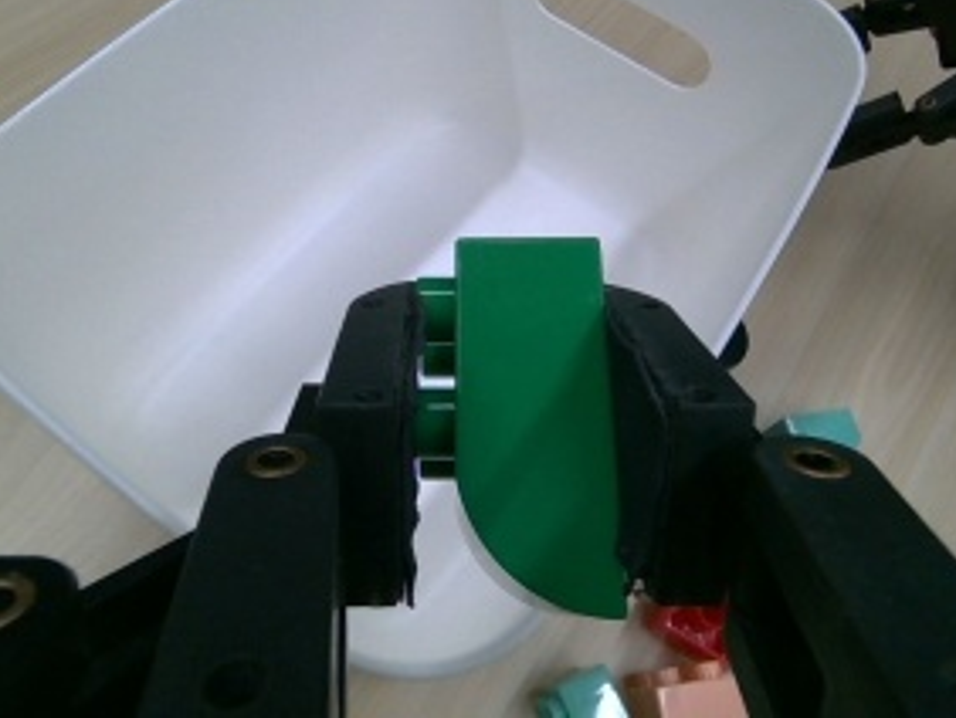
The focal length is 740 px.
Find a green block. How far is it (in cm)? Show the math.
Location: (537, 414)
Edge pixels: (519, 238), (546, 603)
Apparent size = sqrt((546 - 519)**2 + (603 - 238)**2) = 366 px
Real size ~ 5.0 cm
Depth = focal length * real size / apparent size = 740 * 5.0 / 366 = 10.1 cm
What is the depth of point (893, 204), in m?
0.41
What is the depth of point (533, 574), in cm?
8.7
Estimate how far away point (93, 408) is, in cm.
27.9
